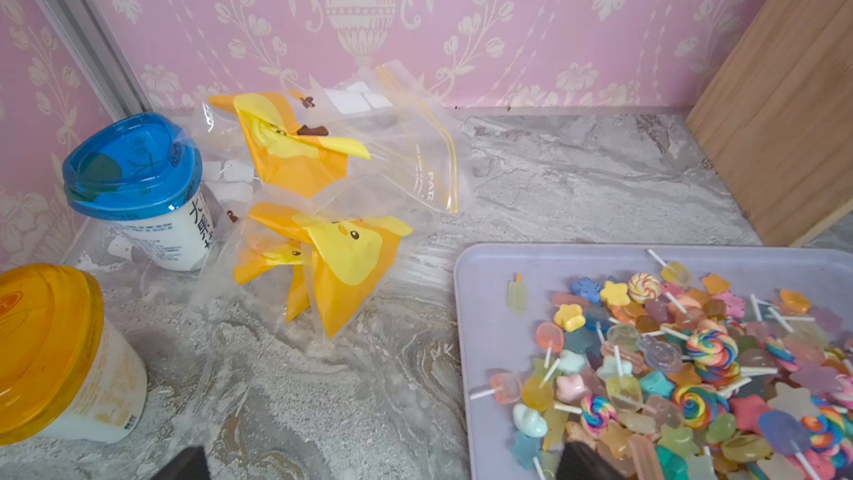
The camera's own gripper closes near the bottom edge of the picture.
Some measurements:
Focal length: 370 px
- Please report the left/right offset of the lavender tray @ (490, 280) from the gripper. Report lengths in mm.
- Right by 97 millimetres
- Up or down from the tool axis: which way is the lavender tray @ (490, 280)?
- Down
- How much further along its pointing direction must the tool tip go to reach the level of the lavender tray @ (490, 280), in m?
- 0.231 metres
